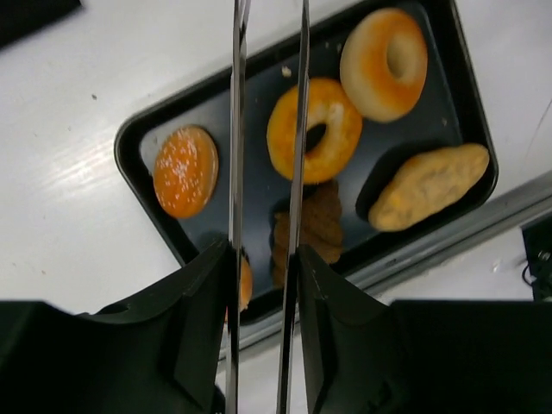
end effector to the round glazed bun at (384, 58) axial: 19 centimetres
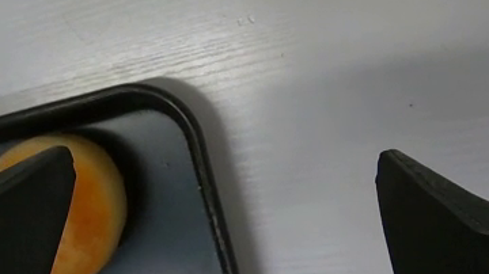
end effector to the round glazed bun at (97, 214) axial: 5 centimetres
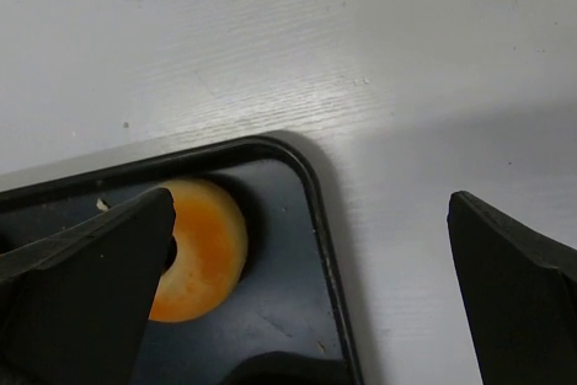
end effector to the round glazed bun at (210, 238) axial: 5 centimetres
